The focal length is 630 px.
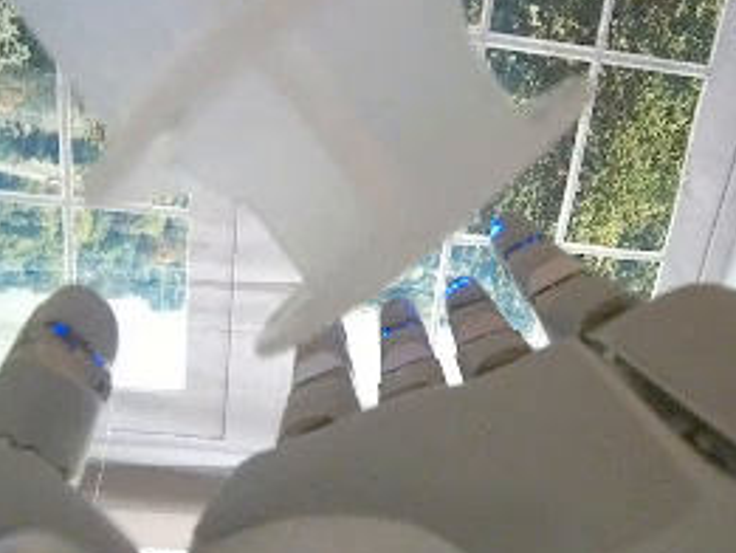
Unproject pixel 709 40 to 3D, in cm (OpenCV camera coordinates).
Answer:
(36.1, -23.0, 64.0)

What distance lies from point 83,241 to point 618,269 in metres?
0.579

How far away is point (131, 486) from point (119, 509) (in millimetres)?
24

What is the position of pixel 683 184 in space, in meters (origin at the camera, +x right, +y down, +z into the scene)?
(0.354, -0.096, 0.688)

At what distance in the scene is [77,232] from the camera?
25.14 inches

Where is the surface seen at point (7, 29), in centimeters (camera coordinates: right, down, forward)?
(-32.0, -20.4, 56.0)

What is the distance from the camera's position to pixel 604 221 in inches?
27.32

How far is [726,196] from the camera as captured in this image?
688 mm

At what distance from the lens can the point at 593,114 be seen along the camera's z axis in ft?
2.129

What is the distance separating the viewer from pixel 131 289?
0.667 m

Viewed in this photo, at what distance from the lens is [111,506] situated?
0.731 metres

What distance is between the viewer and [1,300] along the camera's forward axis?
65.9cm

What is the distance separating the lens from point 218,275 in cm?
67.0

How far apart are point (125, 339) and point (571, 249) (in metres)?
0.495

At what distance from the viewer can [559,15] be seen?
2.000 ft
